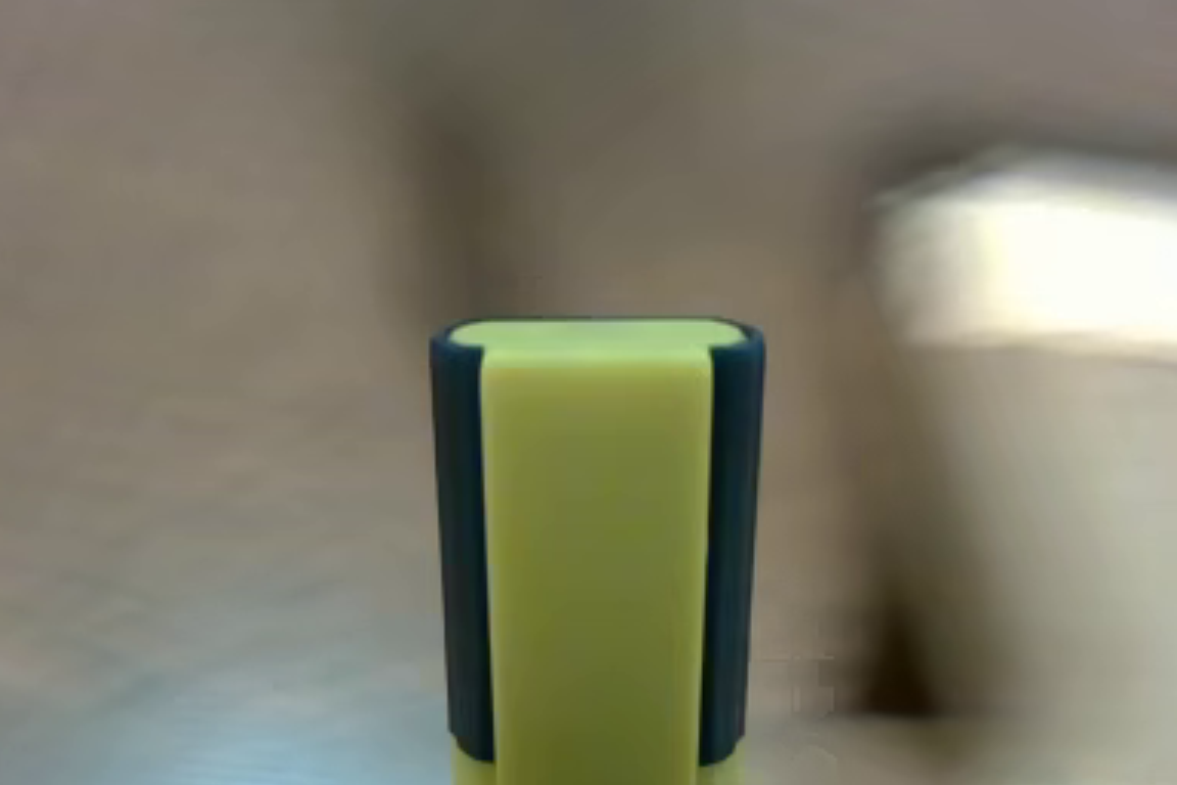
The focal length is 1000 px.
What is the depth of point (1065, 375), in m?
0.287
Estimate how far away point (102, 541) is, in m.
0.249
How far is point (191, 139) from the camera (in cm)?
24.9
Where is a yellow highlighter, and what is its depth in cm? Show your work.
Location: (599, 409)
Edge pixels: (452, 699), (743, 699)
Size in the image = 743 − 452 = 291 px
Actual size ≈ 2.2 cm
Distance = focal length × actual size / size in the image = 1000 × 2.2 / 291 = 7.6 cm
